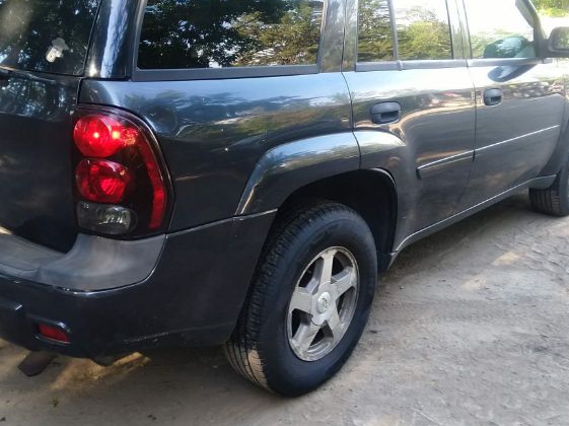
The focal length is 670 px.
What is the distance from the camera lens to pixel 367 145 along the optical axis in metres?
2.83

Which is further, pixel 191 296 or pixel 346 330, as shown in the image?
pixel 346 330

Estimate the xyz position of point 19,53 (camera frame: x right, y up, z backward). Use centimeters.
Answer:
(-91, 55, -224)

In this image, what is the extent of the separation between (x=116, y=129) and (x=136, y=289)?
1.67 ft

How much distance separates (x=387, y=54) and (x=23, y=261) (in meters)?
1.85

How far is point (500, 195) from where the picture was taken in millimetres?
4282

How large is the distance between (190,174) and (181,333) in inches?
22.6

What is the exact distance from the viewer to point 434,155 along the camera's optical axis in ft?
10.9

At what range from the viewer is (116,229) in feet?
6.84

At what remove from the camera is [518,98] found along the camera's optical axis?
4029 mm

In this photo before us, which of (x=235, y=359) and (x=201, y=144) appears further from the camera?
(x=235, y=359)

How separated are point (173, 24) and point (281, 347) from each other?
4.27 ft

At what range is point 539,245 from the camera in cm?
472

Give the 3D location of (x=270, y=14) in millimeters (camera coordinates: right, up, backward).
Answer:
(-54, 751, -2517)

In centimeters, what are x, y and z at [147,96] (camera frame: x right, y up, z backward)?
(-43, 36, -207)

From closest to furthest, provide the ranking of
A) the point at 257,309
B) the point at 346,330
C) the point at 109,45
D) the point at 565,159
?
the point at 109,45, the point at 257,309, the point at 346,330, the point at 565,159

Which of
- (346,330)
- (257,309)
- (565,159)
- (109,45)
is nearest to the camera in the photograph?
(109,45)

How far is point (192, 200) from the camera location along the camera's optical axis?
85.5 inches

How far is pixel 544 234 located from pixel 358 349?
227 cm

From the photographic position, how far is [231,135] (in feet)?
7.43

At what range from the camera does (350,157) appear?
274 cm

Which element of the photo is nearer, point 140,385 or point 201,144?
point 201,144

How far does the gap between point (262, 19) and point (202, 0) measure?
29cm
